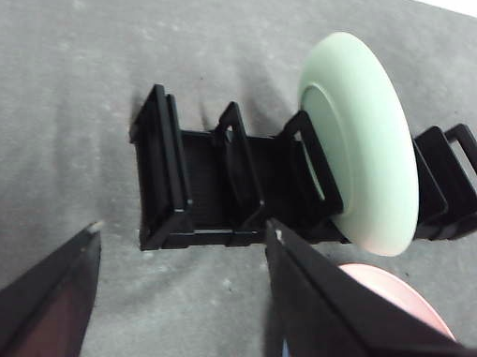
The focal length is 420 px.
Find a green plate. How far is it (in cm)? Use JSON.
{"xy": [360, 141], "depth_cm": 30.6}
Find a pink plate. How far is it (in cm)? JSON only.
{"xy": [389, 286], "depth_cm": 41.0}
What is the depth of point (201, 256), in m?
0.38
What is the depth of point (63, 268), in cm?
9.4
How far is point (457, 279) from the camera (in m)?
0.48
